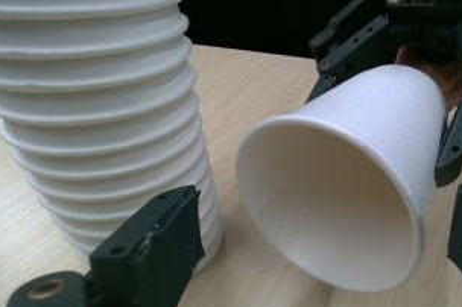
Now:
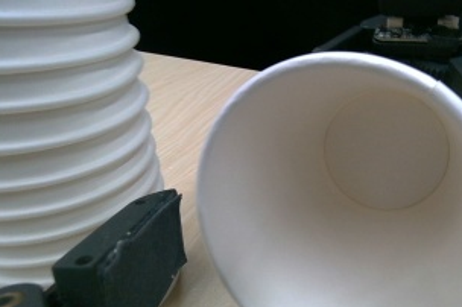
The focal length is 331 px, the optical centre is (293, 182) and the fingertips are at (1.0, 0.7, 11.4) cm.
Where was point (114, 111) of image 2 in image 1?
[171, 89]
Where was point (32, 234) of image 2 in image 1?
[109, 192]
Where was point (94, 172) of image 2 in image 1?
[156, 140]
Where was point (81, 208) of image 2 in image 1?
[145, 172]
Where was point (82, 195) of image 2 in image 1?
[147, 159]
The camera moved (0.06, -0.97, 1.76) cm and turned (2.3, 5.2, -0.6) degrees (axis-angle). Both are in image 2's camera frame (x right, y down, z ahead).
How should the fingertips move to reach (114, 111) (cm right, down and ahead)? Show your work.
Match in image 1: (171, 89)
Lens distortion: small
Corrected for the turn = (171, 89) rotated by (-2.3, -5.2, 0.6) degrees = (138, 98)
Disparity in x = 138 - 114 = 24 px
Pixels from centre = 138 - 293 = -155 px
Depth = (focal length * move right - pixels from centre * move ahead) / disparity = (331 * 0.06 - (-155) * 1.76) / 24 = (19.86 - (-272.8)) / 24 = 292.66 / 24 = 12.2 cm
Right of the camera = (x - centre x) * depth / focal length = (114 - 293) * 12.2 / 331 = -6.6 cm
Down from the camera = (y - centre y) * depth / focal length = (111 - 182) * 12.2 / 331 = -2.6 cm
From the fingertips = (right, down, depth) - fingertips = (-6.6, -2.6, 12.2) - (1.0, 0.7, 11.4) = (-7.6, -3.3, 0.8) cm
Would the fingertips close on that exact spot? no
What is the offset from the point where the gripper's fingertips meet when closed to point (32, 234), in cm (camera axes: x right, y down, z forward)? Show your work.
Match in image 1: (109, 192)
Lens distortion: small
Corrected for the turn = (109, 192) rotated by (-2.3, -5.2, 0.6) degrees = (67, 204)
Disparity in x = 67 - 32 = 35 px
Pixels from centre = 67 - 293 = -226 px
Depth = (focal length * move right - pixels from centre * move ahead) / disparity = (331 * 0.06 - (-226) * 1.76) / 35 = (19.86 - (-397.76)) / 35 = 417.62 / 35 = 11.9 cm
Right of the camera = (x - centre x) * depth / focal length = (32 - 293) * 11.9 / 331 = -9.4 cm
Down from the camera = (y - centre y) * depth / focal length = (234 - 182) * 11.9 / 331 = 1.9 cm
From the fingertips = (right, down, depth) - fingertips = (-9.4, 1.9, 11.9) - (1.0, 0.7, 11.4) = (-10.4, 1.2, 0.5) cm
Would the fingertips close on that exact spot? no
